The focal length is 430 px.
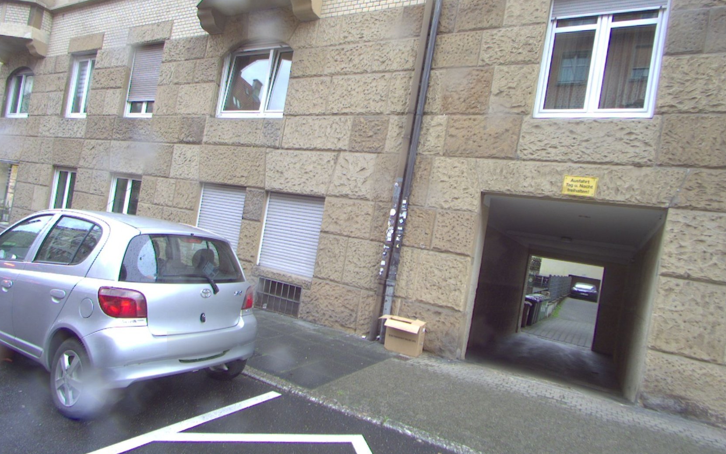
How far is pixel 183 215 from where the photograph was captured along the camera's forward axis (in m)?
9.27

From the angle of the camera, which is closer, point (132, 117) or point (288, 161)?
point (288, 161)

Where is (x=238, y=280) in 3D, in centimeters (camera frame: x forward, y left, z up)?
(398, 116, -48)

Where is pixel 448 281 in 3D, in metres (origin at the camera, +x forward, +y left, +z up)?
(6.34, -1.25, -0.78)

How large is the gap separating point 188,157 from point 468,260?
6497mm

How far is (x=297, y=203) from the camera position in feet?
26.2

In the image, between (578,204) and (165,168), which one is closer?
(578,204)

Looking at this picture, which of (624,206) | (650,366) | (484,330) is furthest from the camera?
(484,330)

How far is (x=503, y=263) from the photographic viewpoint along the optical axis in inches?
445

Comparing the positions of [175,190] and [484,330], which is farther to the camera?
[484,330]

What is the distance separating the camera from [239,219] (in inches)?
340

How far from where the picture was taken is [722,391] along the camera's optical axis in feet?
15.7

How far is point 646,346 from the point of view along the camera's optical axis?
5403mm

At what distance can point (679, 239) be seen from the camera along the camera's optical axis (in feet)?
16.8

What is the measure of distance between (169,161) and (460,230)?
6.87 meters

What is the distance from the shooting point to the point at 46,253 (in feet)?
12.0

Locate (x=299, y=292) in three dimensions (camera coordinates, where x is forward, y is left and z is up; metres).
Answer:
(7.85, 1.17, -1.16)

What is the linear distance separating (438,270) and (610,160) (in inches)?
102

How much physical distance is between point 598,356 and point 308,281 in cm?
961

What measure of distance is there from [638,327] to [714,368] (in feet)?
6.22

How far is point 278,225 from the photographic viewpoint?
8.11m

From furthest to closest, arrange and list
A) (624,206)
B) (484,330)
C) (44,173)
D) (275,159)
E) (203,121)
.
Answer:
(44,173)
(484,330)
(203,121)
(275,159)
(624,206)

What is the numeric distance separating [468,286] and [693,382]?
2704 millimetres
